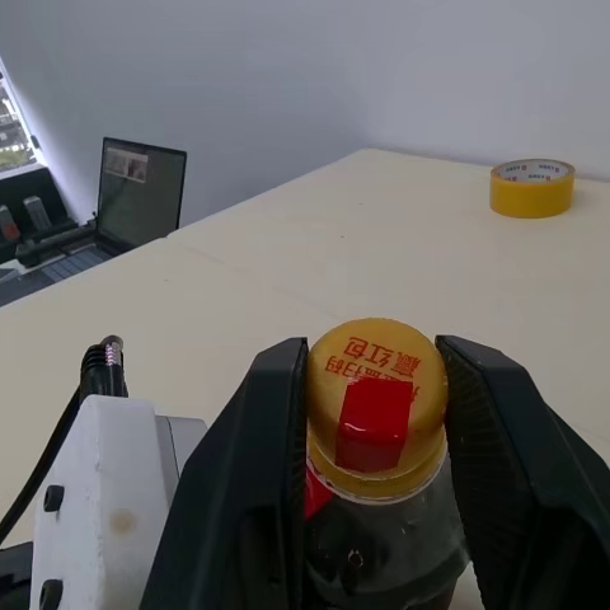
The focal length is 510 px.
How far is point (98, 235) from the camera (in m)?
0.981
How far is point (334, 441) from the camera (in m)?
0.084
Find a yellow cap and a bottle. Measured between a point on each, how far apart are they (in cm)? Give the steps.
Yellow cap: pixel (375, 371), depth ≈ 8.6 cm
Bottle: pixel (384, 547), depth ≈ 10.8 cm
Gap across the image ≈ 4.1 cm
Depth gap = 10.8 - 8.6 = 2.2 cm
Straight-line distance = √(gap across the image² + depth gap²) = √(4.1² + 2.2²) = 4.7 cm
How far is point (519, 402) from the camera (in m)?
0.071
